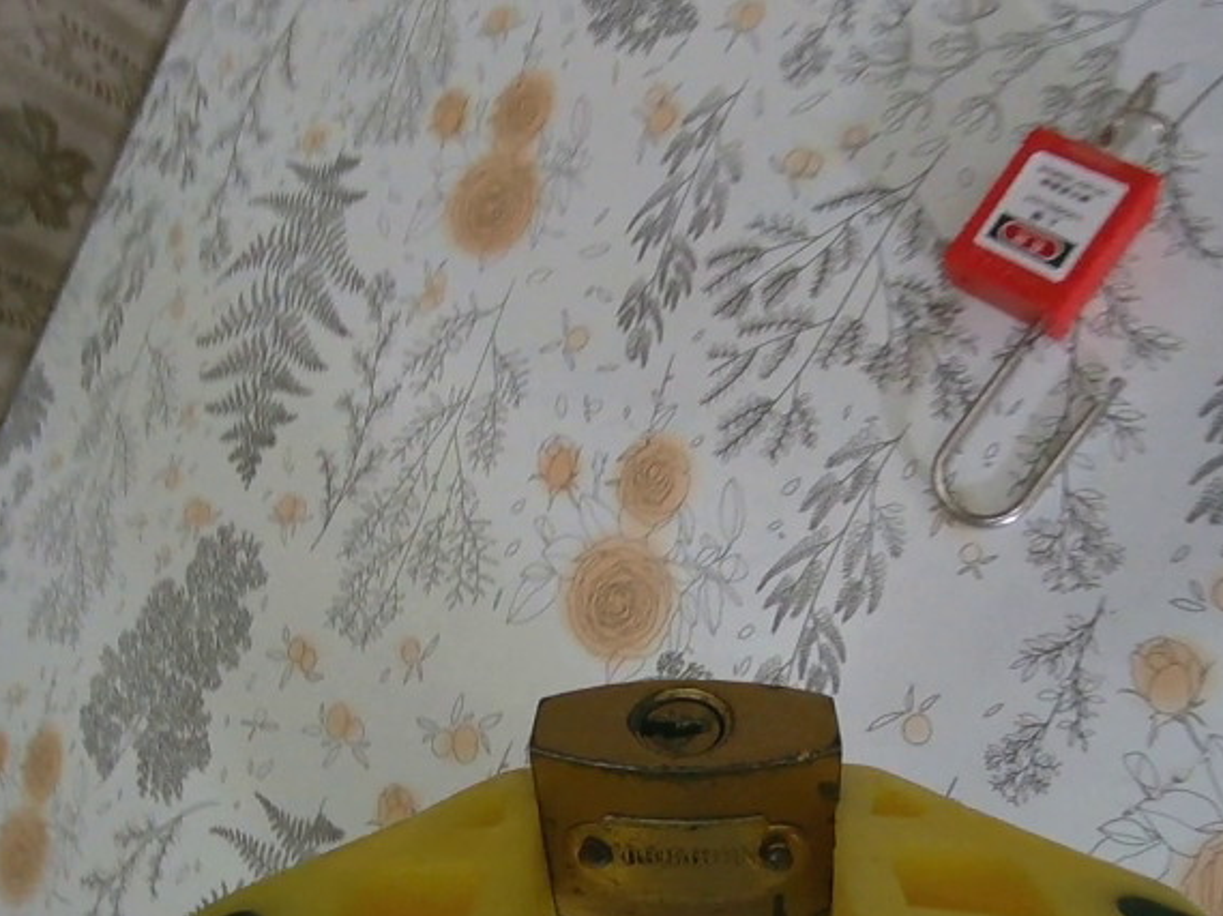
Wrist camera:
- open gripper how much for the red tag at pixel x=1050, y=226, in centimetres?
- approx. 4.0 cm
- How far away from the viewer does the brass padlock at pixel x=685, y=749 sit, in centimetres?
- approx. 7.8 cm
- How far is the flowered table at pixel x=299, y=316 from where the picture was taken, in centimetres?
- approx. 37.5 cm
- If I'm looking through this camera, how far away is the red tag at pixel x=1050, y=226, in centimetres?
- approx. 22.8 cm
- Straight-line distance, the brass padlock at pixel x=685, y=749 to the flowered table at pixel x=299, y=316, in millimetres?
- approx. 359 mm
